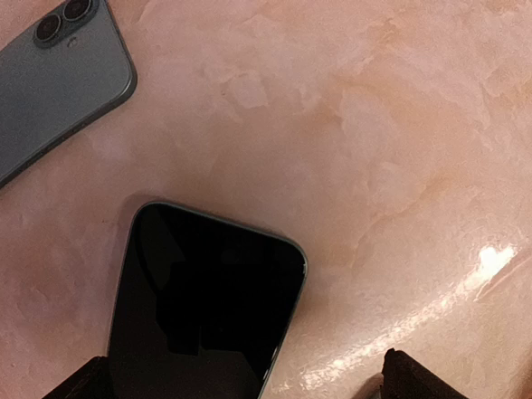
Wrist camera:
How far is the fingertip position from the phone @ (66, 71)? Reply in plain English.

5.8 inches from the fingertips.

